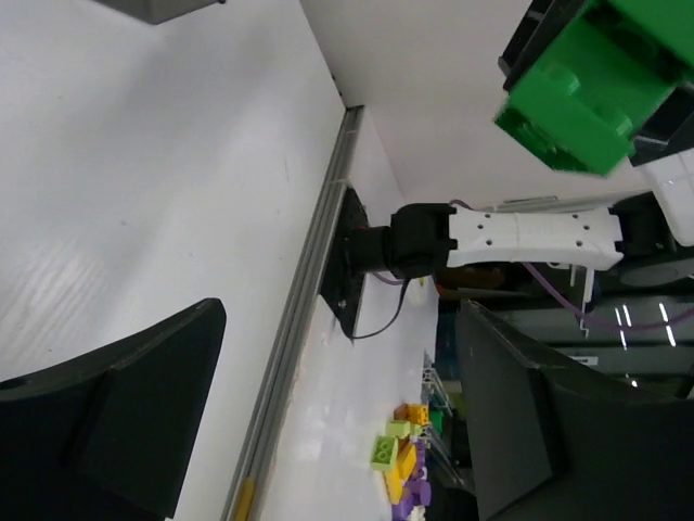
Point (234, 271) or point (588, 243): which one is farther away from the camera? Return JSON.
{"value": "point (588, 243)"}

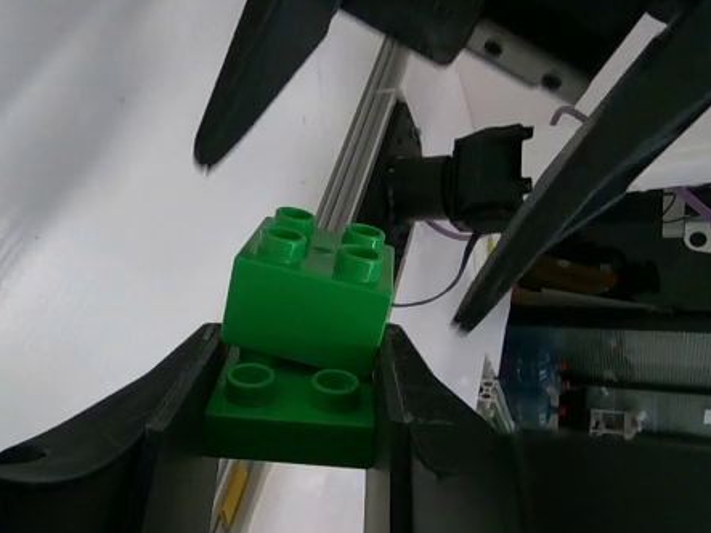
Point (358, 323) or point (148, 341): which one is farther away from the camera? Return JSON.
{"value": "point (148, 341)"}

